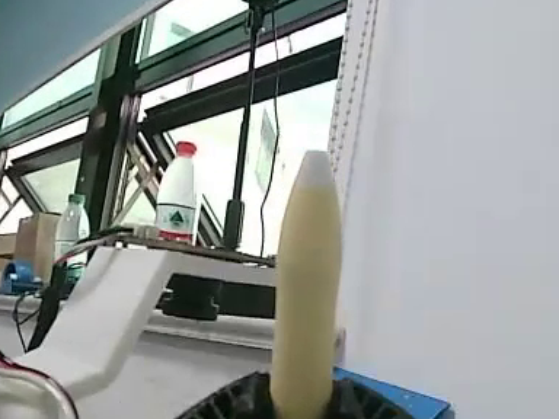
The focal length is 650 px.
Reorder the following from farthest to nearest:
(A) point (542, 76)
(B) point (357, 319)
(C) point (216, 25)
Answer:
1. (C) point (216, 25)
2. (B) point (357, 319)
3. (A) point (542, 76)

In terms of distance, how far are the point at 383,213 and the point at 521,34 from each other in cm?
19.9

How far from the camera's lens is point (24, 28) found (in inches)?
66.70

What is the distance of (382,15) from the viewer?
0.702m

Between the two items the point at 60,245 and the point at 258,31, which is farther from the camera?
the point at 60,245

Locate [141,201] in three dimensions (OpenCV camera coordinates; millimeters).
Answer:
(-295, -15, 1461)

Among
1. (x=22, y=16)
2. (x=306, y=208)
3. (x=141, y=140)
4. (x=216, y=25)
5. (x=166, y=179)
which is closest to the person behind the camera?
(x=306, y=208)

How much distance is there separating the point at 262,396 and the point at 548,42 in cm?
50.1

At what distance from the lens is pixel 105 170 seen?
150.5 cm

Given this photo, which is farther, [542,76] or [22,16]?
[22,16]

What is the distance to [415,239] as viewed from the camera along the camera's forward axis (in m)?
0.589

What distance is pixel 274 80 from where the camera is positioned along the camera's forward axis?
112.9cm

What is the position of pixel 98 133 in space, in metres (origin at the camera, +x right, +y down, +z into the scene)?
(-0.406, -0.170, 1.557)

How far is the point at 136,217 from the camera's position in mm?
1465

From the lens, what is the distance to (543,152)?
1.676ft

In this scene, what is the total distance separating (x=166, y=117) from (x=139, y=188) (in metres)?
0.171

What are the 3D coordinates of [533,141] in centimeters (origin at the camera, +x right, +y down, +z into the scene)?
(20.5, -5.5, 52.1)

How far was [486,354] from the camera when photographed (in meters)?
0.503

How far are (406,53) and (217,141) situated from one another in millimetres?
645

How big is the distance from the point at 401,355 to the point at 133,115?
43.25 inches

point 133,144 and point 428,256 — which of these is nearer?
point 428,256

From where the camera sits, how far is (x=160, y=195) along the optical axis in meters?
0.986

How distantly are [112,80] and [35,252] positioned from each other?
43.7cm
